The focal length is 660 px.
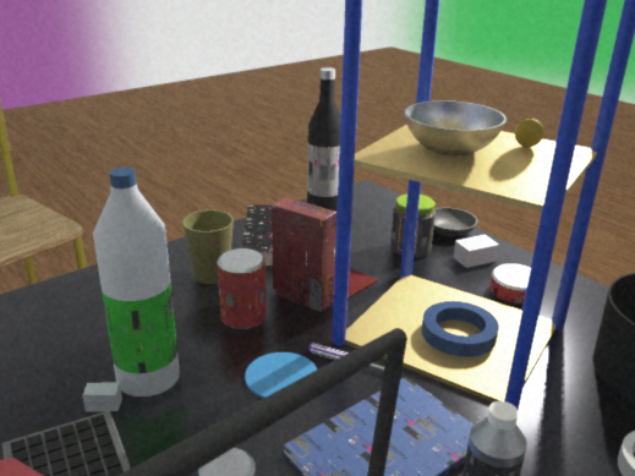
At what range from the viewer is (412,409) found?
0.864 m

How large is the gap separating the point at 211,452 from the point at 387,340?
180 mm

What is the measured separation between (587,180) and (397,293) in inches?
14.08

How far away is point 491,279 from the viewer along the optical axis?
1.146 m

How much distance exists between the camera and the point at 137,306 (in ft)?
2.708

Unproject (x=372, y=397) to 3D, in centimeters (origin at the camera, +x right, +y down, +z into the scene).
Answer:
(7.4, 21.5, 88.4)

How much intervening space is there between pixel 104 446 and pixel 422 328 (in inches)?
19.33

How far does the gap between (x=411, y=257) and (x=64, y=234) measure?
1.291 meters

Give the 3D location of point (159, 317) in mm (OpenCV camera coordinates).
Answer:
(-205, 103, 850)

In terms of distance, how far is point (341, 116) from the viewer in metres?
0.844

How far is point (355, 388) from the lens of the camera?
3.007 ft

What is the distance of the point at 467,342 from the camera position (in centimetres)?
96.5

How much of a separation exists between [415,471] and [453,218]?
714mm

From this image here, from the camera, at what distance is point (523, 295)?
1105 mm

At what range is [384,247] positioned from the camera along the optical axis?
129.0 cm

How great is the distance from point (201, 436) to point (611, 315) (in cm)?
80.7

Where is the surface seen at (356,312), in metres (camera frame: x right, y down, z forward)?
(0.065, 0.124, 1.085)

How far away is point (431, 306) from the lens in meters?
1.048
